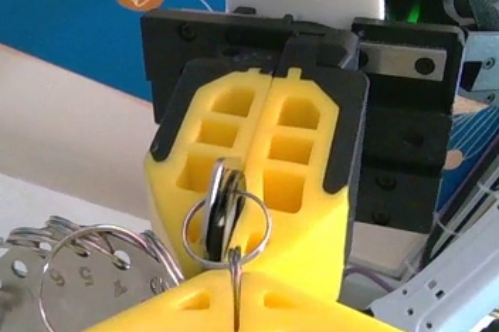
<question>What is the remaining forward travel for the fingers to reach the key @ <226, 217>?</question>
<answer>1.1 inches along the approach axis.</answer>
